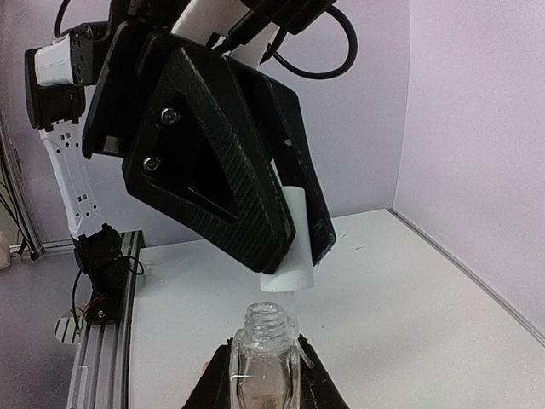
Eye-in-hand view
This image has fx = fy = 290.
<question>Need the farther of the surface at (x=481, y=373) and the surface at (x=293, y=279) from the camera. Tell me briefly.</question>
<answer>The surface at (x=481, y=373) is the farther one.</answer>
<question>need distance the surface at (x=268, y=232) to the surface at (x=256, y=336)
Give it in centimeters. Tell me briefly.</question>
<answer>Straight line: 3.3 centimeters.</answer>
<question>Let me check the distance from the surface at (x=197, y=54) to the surface at (x=71, y=158). Give it in centimeters. Tell me briefly.</question>
<answer>Best guess: 41.2 centimeters.</answer>
<question>Say the depth of the surface at (x=456, y=228). Give it in centimeters. Tell me briefly.</question>
<answer>Its depth is about 63.6 centimeters.</answer>
<question>Of the surface at (x=71, y=158) and the surface at (x=268, y=232), which is a longer way from the camera? Tell me briefly.</question>
<answer>The more distant is the surface at (x=71, y=158).</answer>
<question>I'm wondering how far the surface at (x=293, y=279) is from the surface at (x=481, y=373). Give it in centimeters. Tell me briefly.</question>
<answer>49.6 centimeters or so.</answer>
<question>What's the depth of the surface at (x=256, y=336) in this frame? Give it in centimeters. Tell me briefly.</question>
<answer>Its depth is about 8.2 centimeters.</answer>
<question>How far away from the viewer does the surface at (x=197, y=54) sit? Give it in centimeters. Tell me briefly.</question>
<answer>Roughly 9.1 centimeters.</answer>
